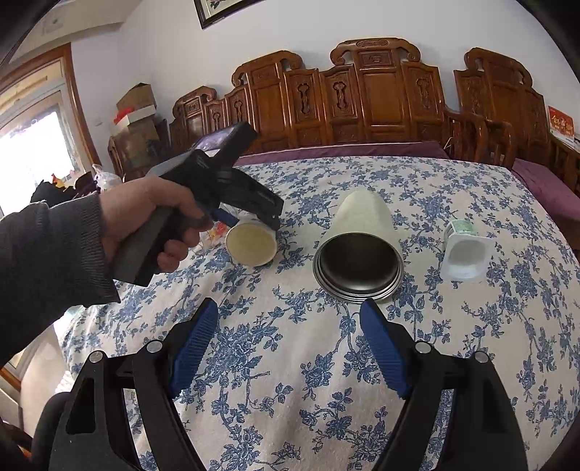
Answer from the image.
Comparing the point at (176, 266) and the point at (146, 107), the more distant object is the point at (146, 107).
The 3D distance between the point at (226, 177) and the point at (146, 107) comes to 83.8in.
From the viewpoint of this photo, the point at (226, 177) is 7.8in away.
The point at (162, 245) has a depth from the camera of 7.0in.
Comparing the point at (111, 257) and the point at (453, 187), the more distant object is the point at (453, 187).
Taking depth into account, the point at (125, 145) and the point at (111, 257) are 81.2in apart.
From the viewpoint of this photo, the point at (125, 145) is 57.3in away.
